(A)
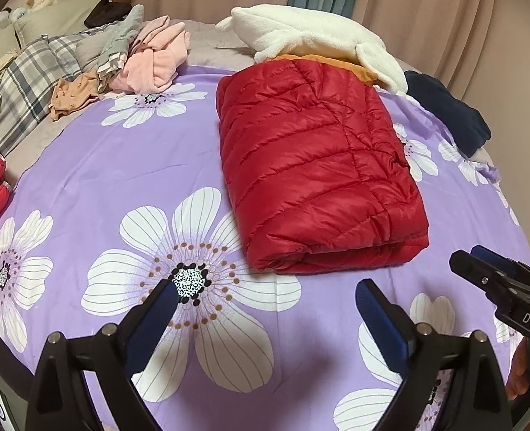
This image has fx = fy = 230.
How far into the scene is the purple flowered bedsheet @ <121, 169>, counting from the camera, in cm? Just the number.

30.3

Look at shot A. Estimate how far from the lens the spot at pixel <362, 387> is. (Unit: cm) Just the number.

16.0

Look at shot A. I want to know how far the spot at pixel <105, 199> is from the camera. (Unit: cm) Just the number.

26.4

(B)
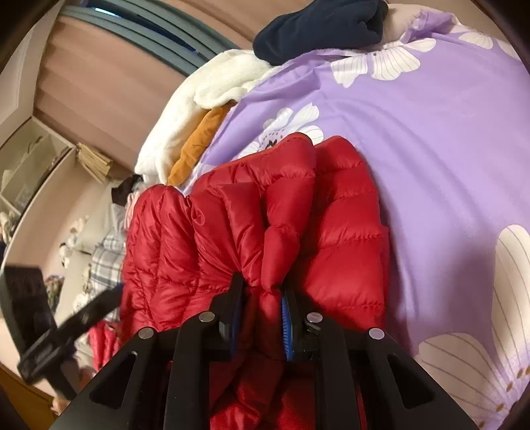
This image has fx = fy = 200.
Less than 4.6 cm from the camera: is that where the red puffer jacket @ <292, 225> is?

No

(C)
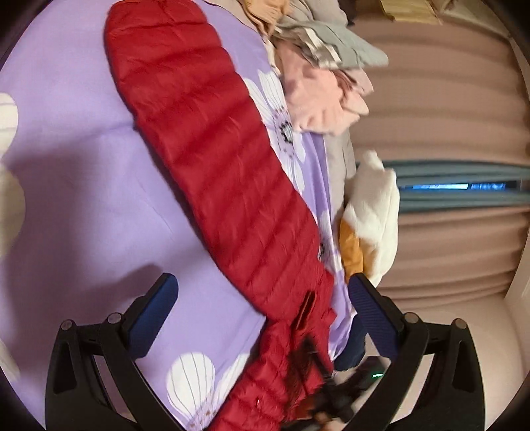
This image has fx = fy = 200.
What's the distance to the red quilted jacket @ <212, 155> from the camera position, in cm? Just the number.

15.4

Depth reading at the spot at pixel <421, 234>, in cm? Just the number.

111.6

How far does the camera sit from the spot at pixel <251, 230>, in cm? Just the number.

20.2

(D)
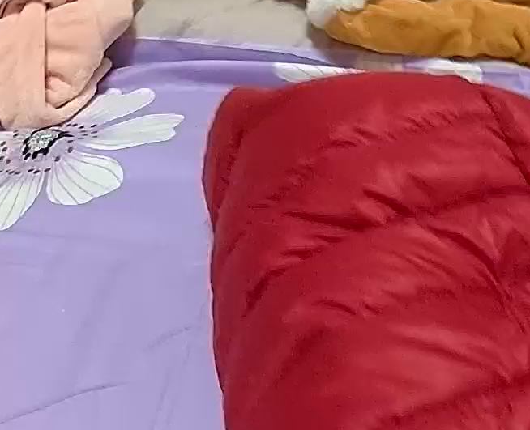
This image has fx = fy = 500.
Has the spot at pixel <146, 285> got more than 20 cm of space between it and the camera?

Yes

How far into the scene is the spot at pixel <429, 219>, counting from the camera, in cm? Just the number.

14.1

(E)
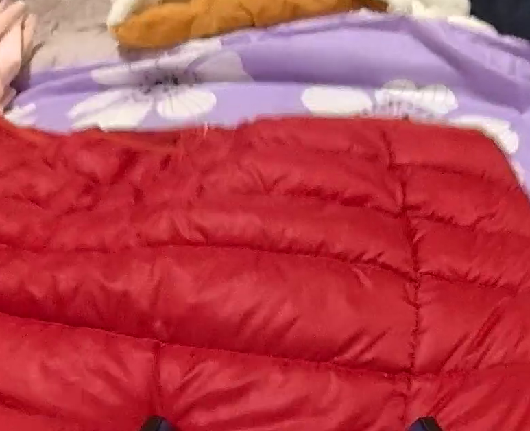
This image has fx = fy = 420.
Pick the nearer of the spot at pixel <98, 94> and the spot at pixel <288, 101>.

spot at pixel <288, 101>

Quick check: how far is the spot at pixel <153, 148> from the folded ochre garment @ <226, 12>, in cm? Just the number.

35.0

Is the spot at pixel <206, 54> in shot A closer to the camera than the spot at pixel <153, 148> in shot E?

No

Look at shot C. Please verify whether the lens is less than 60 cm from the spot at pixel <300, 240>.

Yes

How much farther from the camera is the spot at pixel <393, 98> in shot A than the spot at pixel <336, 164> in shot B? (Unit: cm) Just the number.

33.9

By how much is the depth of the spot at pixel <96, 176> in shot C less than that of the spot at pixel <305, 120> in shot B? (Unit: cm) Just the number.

21.5

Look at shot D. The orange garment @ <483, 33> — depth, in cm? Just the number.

42.2

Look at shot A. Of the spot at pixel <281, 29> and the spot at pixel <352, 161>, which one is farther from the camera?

spot at pixel <281, 29>

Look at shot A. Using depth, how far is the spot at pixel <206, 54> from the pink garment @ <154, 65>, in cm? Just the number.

16.9

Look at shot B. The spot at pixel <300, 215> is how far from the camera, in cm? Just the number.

11.2

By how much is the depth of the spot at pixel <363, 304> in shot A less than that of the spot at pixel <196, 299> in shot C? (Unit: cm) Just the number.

6.3

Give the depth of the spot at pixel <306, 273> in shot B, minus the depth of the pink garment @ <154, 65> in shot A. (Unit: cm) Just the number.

-35.0

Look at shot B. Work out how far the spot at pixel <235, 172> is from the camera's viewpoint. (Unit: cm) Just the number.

15.6

